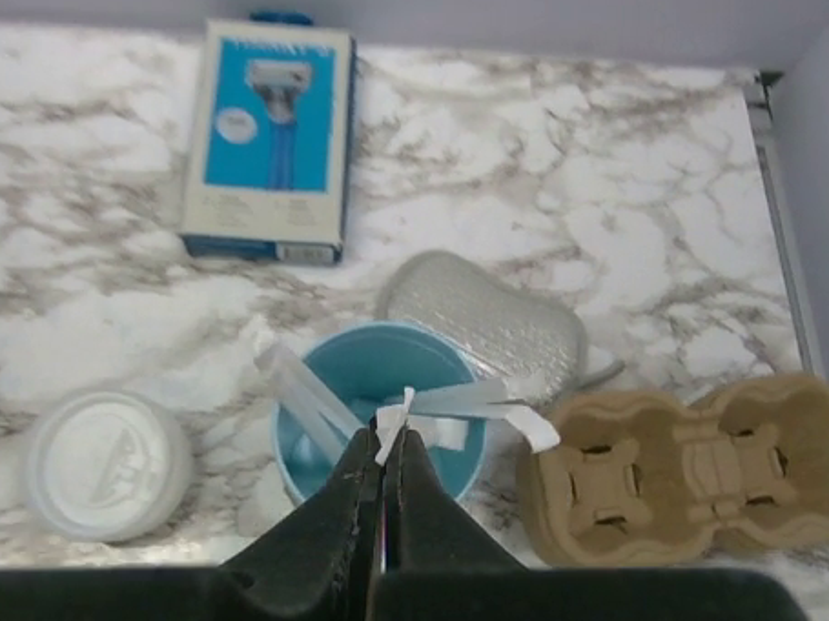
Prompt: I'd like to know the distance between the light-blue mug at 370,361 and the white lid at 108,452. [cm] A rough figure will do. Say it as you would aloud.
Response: eighteen centimetres

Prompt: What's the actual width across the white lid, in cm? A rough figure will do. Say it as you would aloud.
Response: ten centimetres

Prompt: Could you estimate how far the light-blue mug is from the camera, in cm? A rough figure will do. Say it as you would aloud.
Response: forty-one centimetres

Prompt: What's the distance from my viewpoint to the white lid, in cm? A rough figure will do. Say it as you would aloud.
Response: forty-four centimetres

